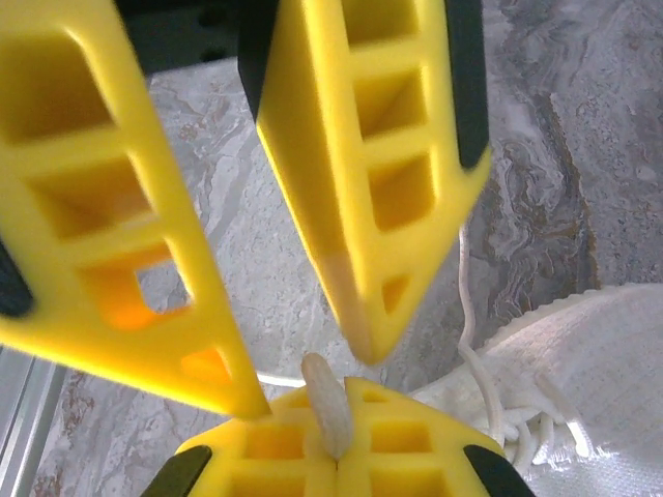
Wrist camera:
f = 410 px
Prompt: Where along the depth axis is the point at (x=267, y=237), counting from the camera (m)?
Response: The point at (x=267, y=237) lies at roughly 0.271 meters from the camera.

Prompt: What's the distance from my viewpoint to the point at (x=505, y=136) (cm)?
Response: Along the camera's viewing axis, the point at (x=505, y=136) is 27.4 centimeters out.

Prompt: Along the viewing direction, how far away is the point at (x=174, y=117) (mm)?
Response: Looking through the camera, the point at (x=174, y=117) is about 364 millimeters away.

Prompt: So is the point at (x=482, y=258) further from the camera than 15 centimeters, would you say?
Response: Yep.

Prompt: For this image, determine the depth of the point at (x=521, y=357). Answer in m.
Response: The estimated depth of the point at (x=521, y=357) from the camera is 0.164 meters.

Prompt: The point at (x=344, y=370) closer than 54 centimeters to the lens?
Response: Yep.

